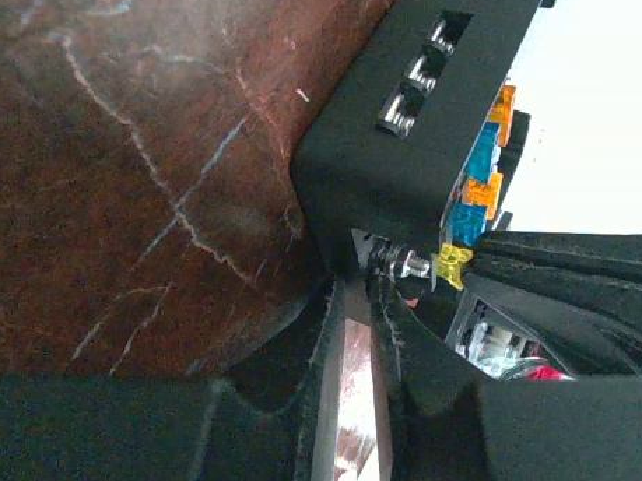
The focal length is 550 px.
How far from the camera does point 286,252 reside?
122 mm

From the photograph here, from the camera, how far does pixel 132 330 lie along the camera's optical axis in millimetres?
83

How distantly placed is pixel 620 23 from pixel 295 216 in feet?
2.064

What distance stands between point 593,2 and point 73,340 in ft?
2.221

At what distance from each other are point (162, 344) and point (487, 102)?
74mm

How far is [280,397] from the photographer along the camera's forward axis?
0.070m

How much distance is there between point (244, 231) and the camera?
10.2 centimetres

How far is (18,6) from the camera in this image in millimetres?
51

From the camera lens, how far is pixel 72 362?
0.075 m

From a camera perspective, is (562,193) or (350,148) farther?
(562,193)

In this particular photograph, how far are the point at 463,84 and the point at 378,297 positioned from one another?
5.0 cm

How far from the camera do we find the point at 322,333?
103 mm

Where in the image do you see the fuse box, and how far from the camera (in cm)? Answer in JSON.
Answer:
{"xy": [399, 136], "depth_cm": 10.5}

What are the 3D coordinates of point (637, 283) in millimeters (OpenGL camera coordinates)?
(68, -9, -113)

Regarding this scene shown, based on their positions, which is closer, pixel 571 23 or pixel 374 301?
pixel 374 301

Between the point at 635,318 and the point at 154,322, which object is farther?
the point at 635,318

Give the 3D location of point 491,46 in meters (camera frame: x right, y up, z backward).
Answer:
(0.036, 0.041, -0.111)

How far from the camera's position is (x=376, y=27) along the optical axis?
123mm
